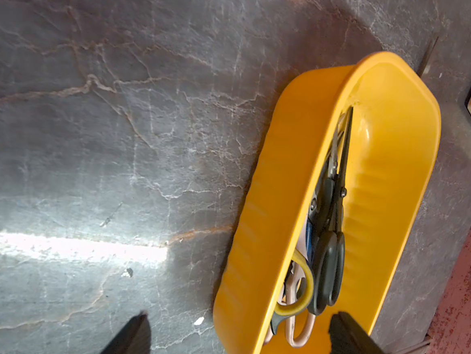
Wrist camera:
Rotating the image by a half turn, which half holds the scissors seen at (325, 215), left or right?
left
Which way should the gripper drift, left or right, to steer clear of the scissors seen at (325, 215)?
left
